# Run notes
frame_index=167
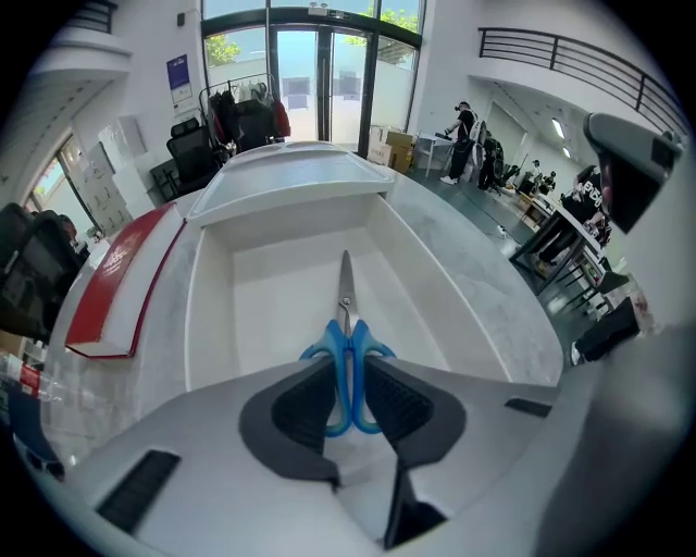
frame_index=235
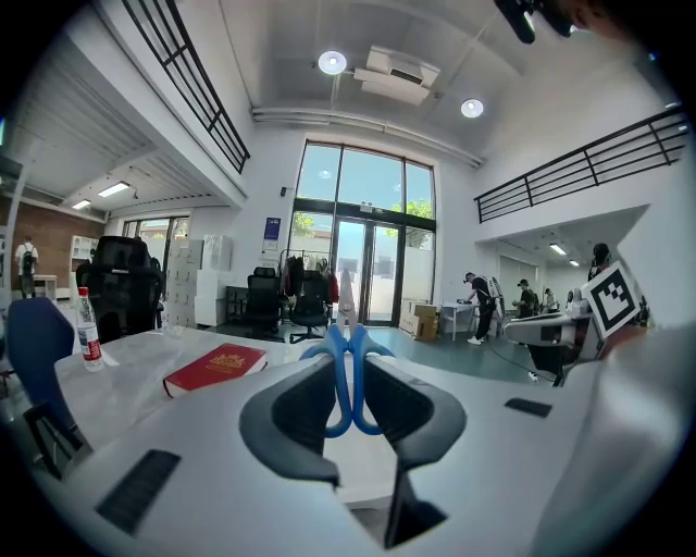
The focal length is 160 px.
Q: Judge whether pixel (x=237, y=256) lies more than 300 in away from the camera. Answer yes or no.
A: no
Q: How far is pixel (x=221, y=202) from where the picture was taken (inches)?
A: 108.4 in
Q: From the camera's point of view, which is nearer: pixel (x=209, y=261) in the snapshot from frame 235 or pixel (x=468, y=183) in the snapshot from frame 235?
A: pixel (x=209, y=261) in the snapshot from frame 235
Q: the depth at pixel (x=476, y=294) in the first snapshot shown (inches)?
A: 6.6 in
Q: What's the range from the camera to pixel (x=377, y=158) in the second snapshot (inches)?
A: 144.5 in
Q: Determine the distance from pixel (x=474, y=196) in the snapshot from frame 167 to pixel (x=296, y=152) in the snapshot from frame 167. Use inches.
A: 138.2 in
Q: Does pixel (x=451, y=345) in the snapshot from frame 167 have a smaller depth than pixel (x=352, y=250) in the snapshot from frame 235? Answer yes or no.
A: yes
